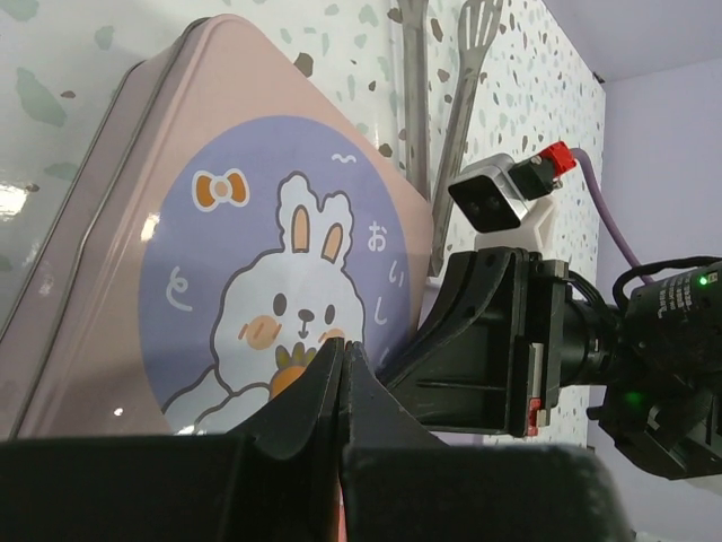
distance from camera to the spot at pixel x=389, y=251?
Close to 24.8 cm.
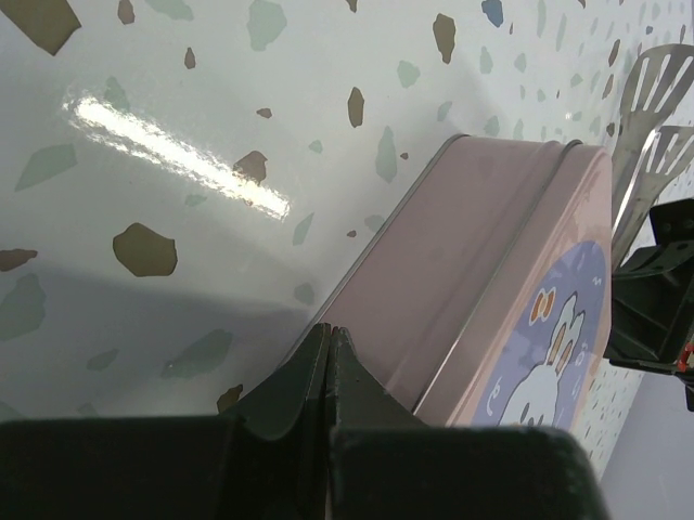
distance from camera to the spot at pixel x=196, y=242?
Close to 12.9 cm.
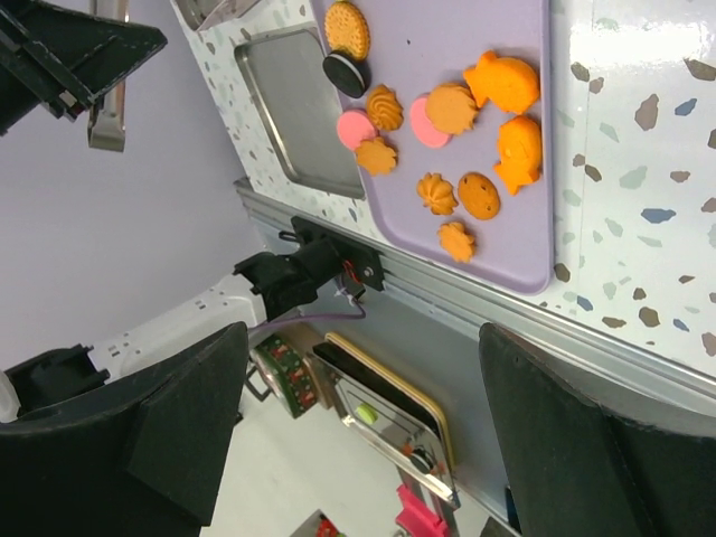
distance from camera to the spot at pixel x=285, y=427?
Close to 270.3 cm.
